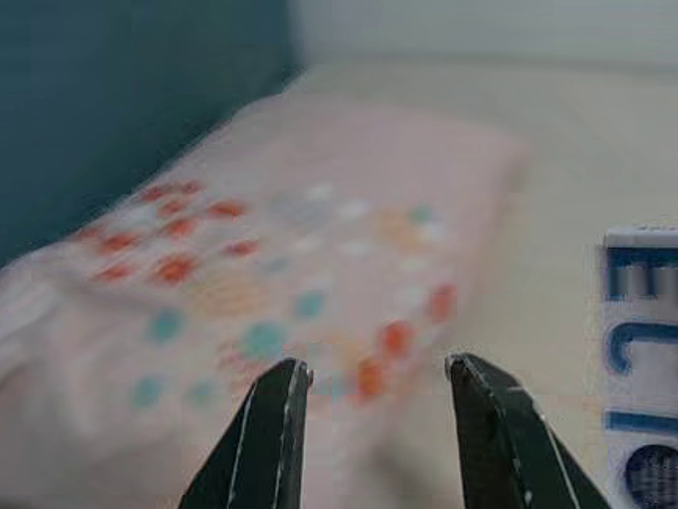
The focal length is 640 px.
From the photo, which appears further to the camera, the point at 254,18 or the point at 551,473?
the point at 254,18

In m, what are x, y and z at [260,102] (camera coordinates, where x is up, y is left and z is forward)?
(0.196, 0.102, 0.834)

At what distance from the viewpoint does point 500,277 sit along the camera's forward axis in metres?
0.682

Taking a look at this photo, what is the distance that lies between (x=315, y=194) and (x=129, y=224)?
17.0 cm

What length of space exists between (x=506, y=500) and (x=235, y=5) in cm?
90.8

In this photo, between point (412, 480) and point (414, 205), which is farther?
point (414, 205)

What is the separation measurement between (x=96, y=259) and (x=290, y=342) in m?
0.174

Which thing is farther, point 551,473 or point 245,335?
point 245,335

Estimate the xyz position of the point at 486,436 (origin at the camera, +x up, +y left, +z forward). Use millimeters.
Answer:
(-26, -21, 91)

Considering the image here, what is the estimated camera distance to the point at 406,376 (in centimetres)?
52.5

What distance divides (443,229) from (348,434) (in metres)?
0.243

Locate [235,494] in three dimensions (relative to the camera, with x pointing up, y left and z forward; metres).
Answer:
(-0.028, 0.012, 0.075)

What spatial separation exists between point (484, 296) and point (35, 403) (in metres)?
0.426

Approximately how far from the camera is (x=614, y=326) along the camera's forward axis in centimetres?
26.3

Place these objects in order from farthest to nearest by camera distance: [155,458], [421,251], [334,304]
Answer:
[421,251]
[334,304]
[155,458]

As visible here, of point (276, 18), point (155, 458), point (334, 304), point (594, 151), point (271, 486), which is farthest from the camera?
point (276, 18)

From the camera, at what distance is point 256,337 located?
0.464 m

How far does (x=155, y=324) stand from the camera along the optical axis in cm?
46.6

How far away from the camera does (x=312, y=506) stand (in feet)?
1.396

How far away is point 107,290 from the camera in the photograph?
490mm

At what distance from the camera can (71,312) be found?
483 mm

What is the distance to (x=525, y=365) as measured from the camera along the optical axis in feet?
1.913

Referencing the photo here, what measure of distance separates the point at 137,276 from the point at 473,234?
13.12 inches
